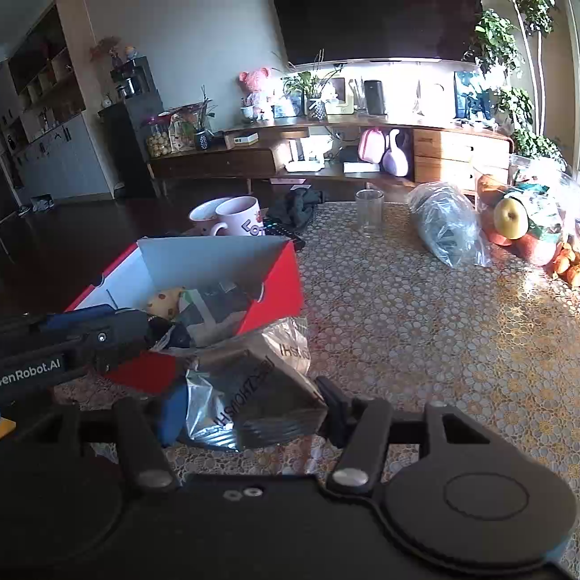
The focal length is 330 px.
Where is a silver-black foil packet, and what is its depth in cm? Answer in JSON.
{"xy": [252, 395], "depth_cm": 12.4}
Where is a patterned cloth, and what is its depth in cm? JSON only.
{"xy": [519, 349], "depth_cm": 32.7}
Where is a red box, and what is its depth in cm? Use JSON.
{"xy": [239, 254], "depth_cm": 47.3}
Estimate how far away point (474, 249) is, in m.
0.46
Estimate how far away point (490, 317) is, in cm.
38.2
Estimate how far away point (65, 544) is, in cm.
3.5
